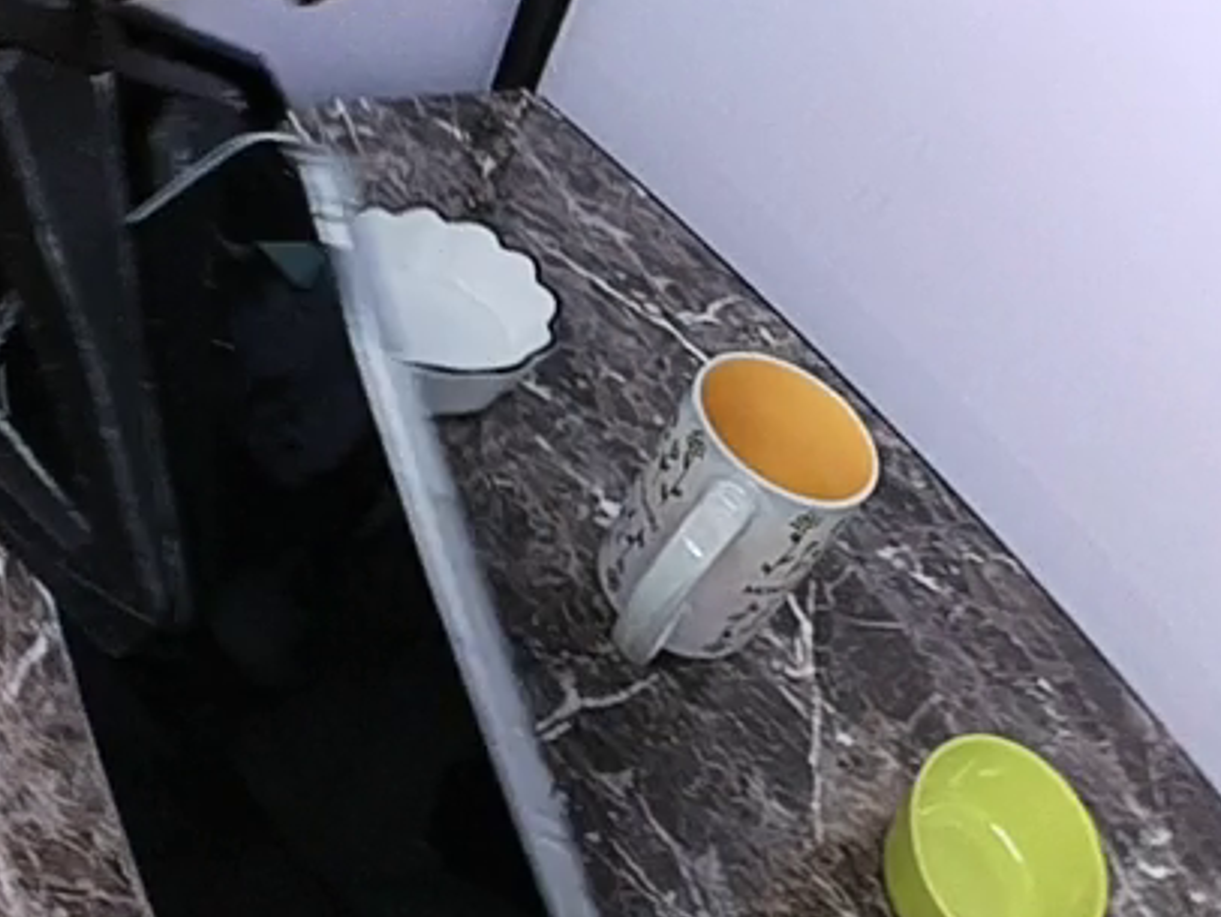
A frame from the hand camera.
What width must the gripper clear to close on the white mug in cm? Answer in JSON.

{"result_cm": 8}

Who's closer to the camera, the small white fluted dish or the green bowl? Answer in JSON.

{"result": "green bowl"}

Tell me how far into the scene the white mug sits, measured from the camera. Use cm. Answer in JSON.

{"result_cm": 40}

